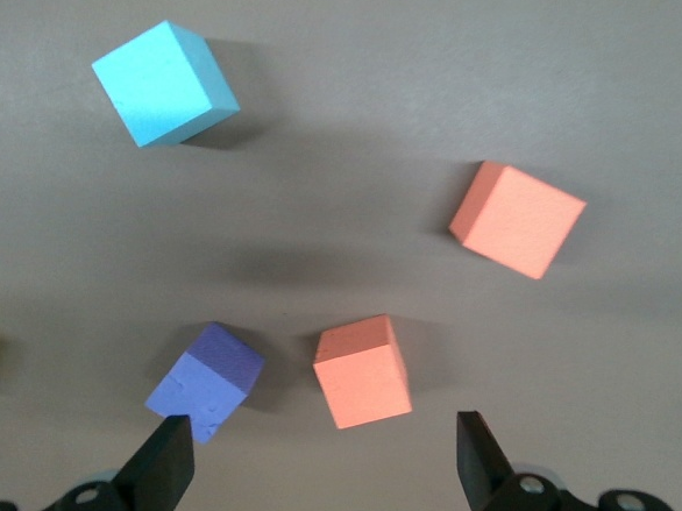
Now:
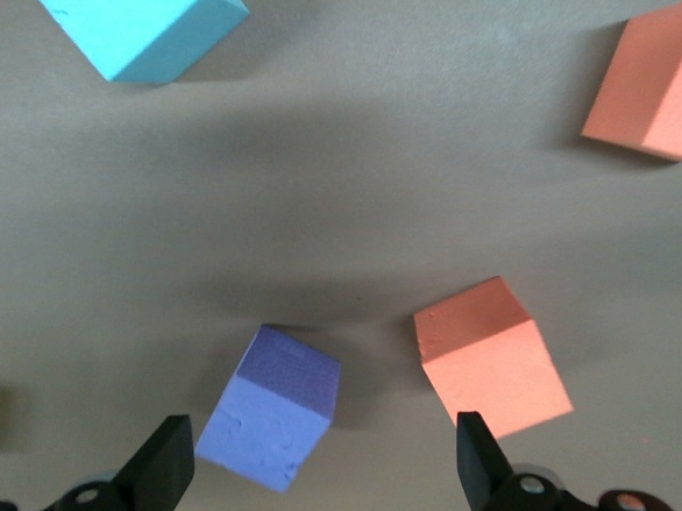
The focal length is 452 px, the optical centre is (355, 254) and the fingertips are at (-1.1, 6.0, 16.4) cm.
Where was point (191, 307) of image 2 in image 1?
[162, 300]
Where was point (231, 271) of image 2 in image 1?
[196, 279]
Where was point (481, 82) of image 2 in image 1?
[386, 182]
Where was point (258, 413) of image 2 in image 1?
[197, 382]
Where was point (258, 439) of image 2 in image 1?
[193, 401]
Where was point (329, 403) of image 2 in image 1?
[249, 383]
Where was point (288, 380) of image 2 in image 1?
[222, 362]
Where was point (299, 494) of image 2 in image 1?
[214, 446]
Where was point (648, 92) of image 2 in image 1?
[473, 214]
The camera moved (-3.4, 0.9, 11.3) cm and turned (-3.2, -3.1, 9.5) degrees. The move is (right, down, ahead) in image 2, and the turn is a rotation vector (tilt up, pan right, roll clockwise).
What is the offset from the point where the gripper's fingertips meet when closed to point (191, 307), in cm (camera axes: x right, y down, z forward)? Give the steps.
Match in image 1: (162, 300)
Lens distortion: small
With the camera's turn undone = (162, 300) rotated by (3.2, 3.1, -9.5) degrees = (199, 302)
Parallax in x = 199 - 191 = 8 px, too small to triangulate
Estimated depth ~ 29.3 cm
Right of the camera = (x - centre x) * depth / focal length = (191 - 355) * 29.3 / 452 = -10.6 cm
Down from the camera = (y - centre y) * depth / focal length = (307 - 254) * 29.3 / 452 = 3.4 cm
Offset = (right, down, depth) - fingertips = (-10.6, 3.4, 29.3) - (-1.1, 6.0, 16.4) = (-9.5, -2.6, 12.9) cm
If I closed now, would that point be between the fingertips? no
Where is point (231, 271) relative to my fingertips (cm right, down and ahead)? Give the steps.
Match in image 1: (196, 279)
Lens distortion: small
With the camera's turn undone = (196, 279) rotated by (3.2, 3.1, -9.5) degrees = (227, 277)
Parallax in y = 277 - 271 = 6 px, too small to triangulate
Estimated depth ~ 28.3 cm
Right of the camera = (x - centre x) * depth / focal length = (231 - 355) * 28.3 / 452 = -7.8 cm
Down from the camera = (y - centre y) * depth / focal length = (271 - 254) * 28.3 / 452 = 1.1 cm
Offset = (right, down, depth) - fingertips = (-7.8, 1.1, 28.3) - (-1.1, 6.0, 16.4) = (-6.7, -4.9, 11.9) cm
If I closed now, would that point be between the fingertips? no
